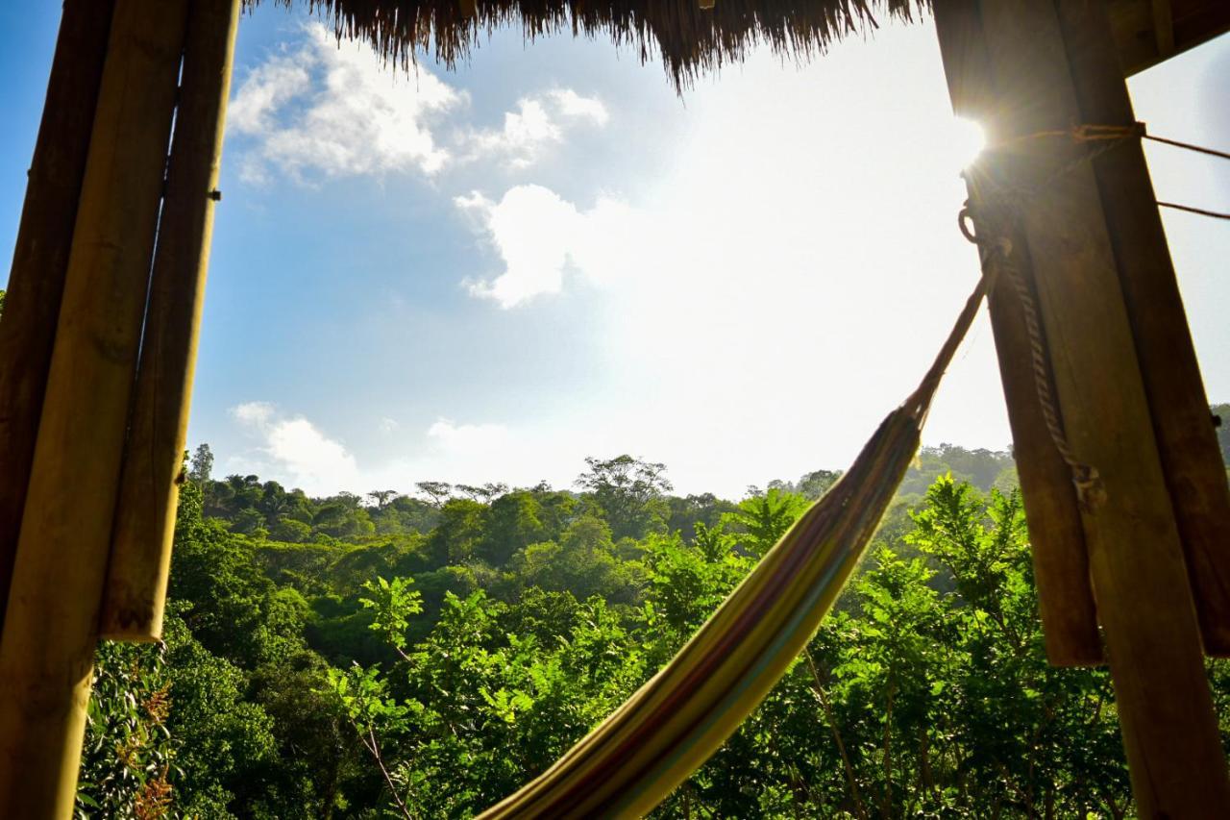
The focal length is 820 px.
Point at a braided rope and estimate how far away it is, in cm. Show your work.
Position in the image: (1038, 359)
Edges: (967, 203), (1094, 507)
Size in pixels = √((1094 − 967)² + (507 − 203)²) = 329 px
Physical size ≈ 55.0 cm
Distance = focal length × physical size ÷ size in pixels = 820 × 55.0 ÷ 329 = 137.1 cm
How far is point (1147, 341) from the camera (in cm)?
132.9
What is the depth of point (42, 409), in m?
1.468
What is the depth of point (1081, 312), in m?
1.339
